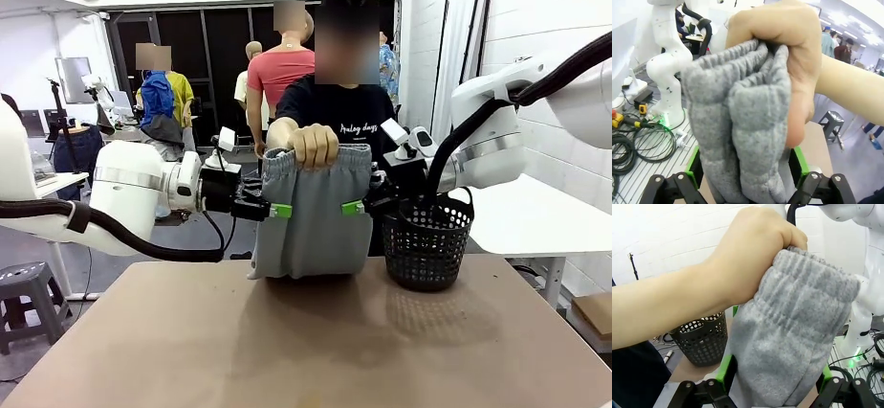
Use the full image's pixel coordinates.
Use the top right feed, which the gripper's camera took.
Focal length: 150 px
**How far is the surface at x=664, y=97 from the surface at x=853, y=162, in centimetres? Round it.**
251 cm

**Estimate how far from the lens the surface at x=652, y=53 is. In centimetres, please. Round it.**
292 cm

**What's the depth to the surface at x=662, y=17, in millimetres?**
495 mm

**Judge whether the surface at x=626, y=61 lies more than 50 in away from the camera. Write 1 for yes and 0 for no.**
0

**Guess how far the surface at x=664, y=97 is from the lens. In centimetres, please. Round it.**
67 cm

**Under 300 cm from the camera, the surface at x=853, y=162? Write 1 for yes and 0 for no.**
1

